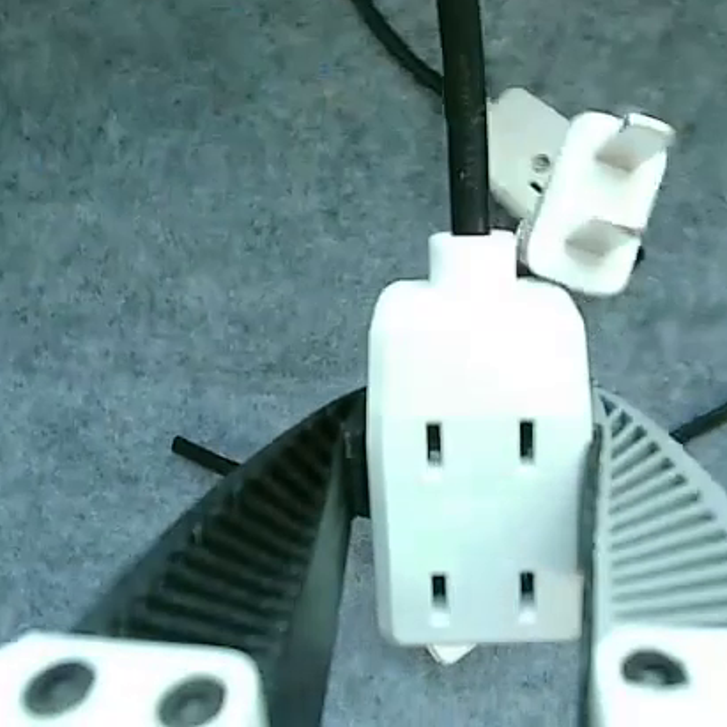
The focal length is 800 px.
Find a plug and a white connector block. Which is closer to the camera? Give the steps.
Plug: pixel (581, 239), depth ≈ 20.7 cm
White connector block: pixel (480, 391), depth ≈ 11.3 cm
Comparison: 11.3 < 20.7
Closer: white connector block
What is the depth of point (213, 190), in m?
0.27
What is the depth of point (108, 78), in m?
0.27
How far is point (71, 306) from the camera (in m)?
0.27
